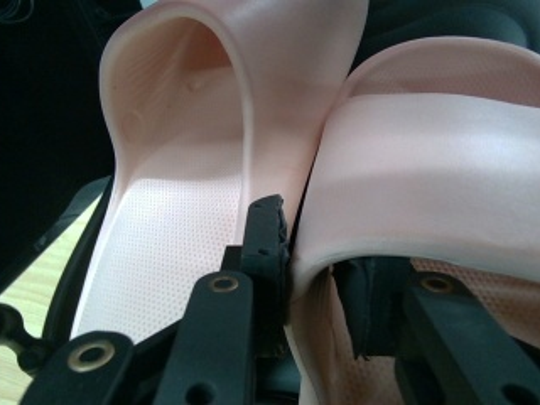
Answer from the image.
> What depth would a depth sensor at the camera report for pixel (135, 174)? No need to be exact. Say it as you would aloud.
Eighteen centimetres
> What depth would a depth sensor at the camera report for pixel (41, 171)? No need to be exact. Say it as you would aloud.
One hundred twenty-six centimetres
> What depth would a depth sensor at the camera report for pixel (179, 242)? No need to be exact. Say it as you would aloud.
Sixteen centimetres
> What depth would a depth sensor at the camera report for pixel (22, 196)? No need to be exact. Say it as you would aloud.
One hundred twenty-three centimetres
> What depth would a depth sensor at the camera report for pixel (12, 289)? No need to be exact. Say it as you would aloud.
Forty-two centimetres
